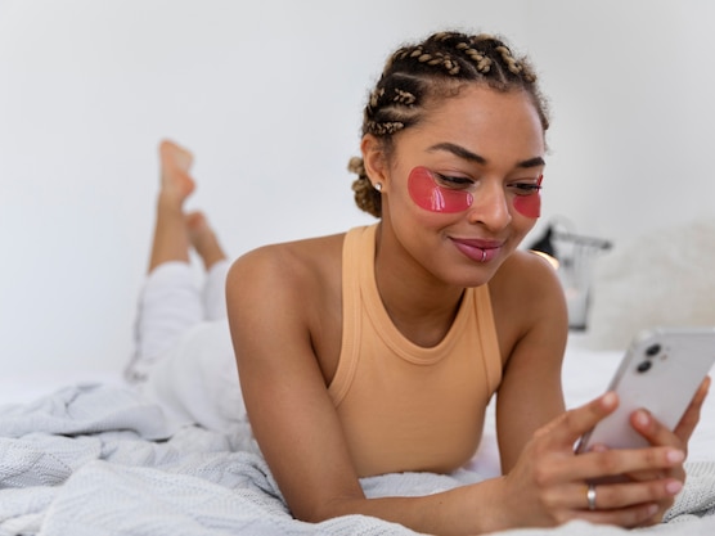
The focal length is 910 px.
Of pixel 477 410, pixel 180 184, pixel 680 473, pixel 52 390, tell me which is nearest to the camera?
pixel 680 473

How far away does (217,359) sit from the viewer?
1.62m

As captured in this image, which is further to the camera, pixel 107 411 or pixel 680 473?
pixel 107 411

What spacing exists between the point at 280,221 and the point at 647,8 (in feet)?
5.23

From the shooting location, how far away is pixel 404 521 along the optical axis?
3.00ft

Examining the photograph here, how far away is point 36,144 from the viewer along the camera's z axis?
340 cm

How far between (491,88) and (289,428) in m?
0.46

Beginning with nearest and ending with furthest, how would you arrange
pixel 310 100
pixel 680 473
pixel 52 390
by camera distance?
pixel 680 473
pixel 52 390
pixel 310 100

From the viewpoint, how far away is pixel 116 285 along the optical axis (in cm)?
355

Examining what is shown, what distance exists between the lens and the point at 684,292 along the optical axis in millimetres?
2494

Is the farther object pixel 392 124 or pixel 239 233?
pixel 239 233

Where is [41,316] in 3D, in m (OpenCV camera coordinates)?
(-1.20, 0.19, 3.45)

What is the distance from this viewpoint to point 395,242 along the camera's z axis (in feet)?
3.98

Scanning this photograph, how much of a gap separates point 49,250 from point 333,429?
104 inches

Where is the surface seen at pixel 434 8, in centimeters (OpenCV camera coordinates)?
(33, -110, 388)

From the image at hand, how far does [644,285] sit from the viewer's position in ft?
8.50

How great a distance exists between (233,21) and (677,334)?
3.24m

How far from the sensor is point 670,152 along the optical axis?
309 cm

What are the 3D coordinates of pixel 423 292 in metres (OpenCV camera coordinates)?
(0.09, 0.03, 1.21)

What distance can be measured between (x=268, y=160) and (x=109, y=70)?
0.70m

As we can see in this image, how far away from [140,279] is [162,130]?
59 cm

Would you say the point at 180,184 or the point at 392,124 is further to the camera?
the point at 180,184

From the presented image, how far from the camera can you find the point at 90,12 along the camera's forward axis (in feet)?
11.3
